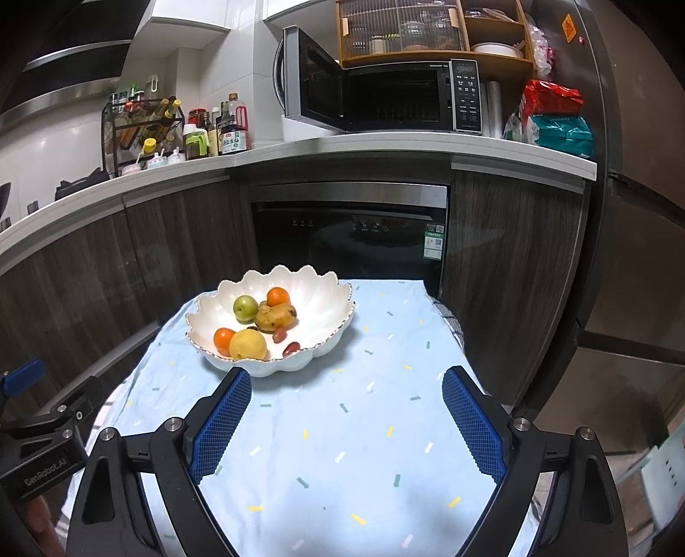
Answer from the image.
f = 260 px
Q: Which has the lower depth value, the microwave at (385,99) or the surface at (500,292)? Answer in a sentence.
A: It looks like the surface at (500,292) is nearer.
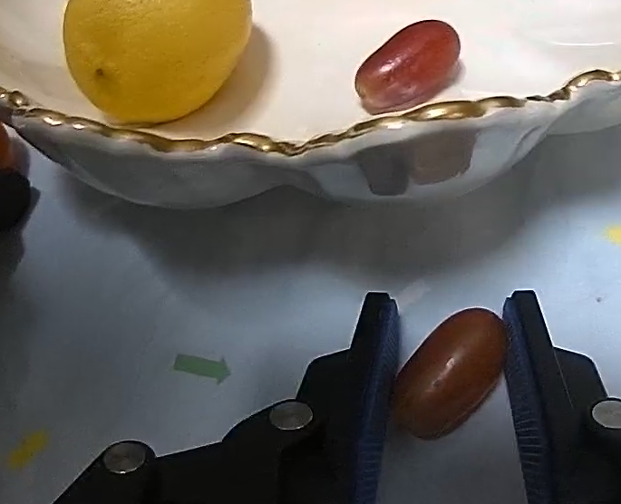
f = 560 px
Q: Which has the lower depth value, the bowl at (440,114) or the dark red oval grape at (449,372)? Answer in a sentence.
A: It looks like the bowl is nearer.
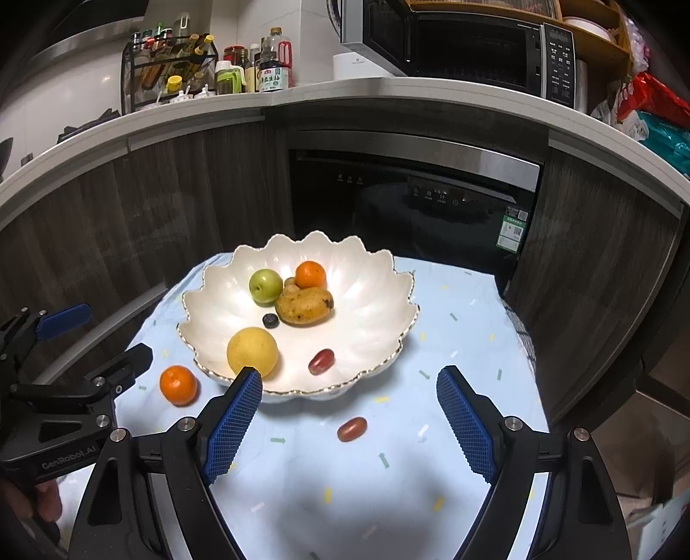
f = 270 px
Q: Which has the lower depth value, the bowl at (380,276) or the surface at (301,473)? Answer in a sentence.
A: It looks like the surface at (301,473) is nearer.
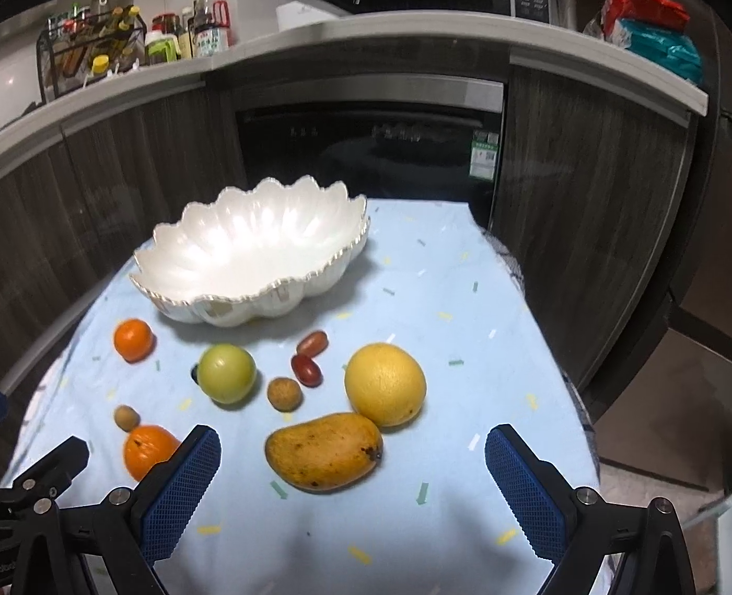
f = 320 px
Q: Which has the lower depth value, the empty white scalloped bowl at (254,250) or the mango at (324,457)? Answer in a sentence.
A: It looks like the mango is nearer.
